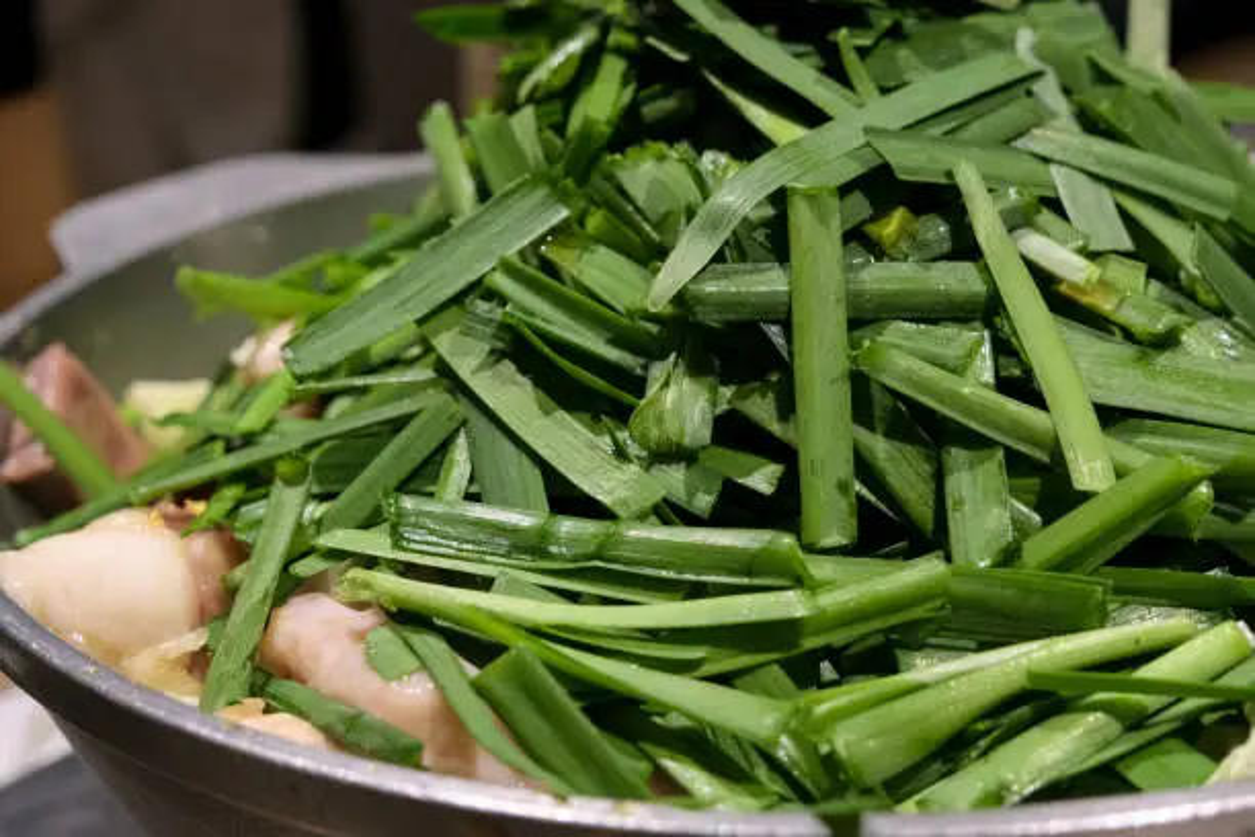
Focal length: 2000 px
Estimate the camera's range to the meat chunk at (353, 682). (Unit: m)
0.265 m

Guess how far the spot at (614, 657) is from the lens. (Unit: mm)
259 mm

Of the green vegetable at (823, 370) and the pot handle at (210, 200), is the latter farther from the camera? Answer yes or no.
yes

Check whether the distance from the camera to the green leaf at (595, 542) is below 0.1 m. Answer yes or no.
no

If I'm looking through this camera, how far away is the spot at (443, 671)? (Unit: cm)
26.0 cm

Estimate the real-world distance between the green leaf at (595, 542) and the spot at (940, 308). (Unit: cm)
5.9 cm

